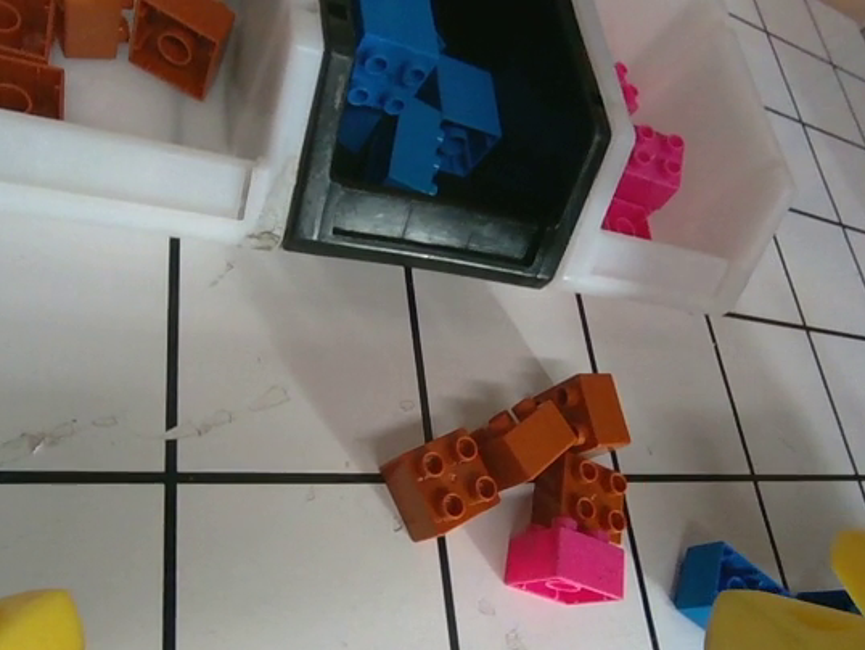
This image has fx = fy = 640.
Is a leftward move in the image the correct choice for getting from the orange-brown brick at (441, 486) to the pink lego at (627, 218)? No.
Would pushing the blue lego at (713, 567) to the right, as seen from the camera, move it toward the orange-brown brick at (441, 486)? No.
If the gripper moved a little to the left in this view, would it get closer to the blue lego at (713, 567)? No.
